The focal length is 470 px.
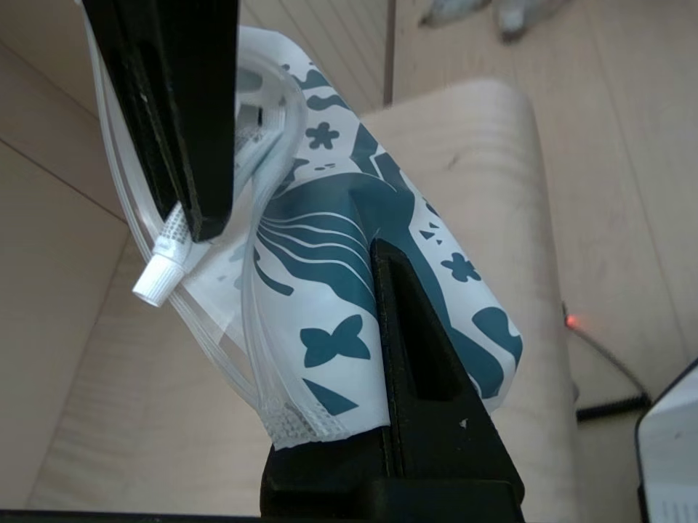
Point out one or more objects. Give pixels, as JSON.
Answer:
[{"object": "ribbed cap", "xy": [158, 279]}]

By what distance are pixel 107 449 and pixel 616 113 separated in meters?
1.275

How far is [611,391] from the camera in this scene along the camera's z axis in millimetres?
902

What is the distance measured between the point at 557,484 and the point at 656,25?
1.438 meters

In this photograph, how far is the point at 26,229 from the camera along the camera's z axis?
0.379 m

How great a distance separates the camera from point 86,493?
0.318 m

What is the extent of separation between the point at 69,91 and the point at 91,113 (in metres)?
0.026

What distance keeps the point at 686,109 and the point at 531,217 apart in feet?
3.612

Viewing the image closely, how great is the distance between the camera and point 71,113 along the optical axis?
43.0 centimetres

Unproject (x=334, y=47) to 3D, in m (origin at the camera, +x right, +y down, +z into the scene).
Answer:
(-0.041, -0.575, 1.286)

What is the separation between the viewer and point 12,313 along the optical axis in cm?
35.9

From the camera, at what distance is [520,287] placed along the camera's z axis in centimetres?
25.3

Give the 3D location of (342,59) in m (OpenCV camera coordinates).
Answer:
(-0.018, -0.558, 1.321)

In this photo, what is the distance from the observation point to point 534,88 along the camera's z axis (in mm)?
1324

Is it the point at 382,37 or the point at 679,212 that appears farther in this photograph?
the point at 382,37

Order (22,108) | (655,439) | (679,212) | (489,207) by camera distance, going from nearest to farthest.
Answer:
(489,207) → (22,108) → (655,439) → (679,212)

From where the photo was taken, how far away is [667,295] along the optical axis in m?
0.937

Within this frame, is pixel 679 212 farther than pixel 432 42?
No
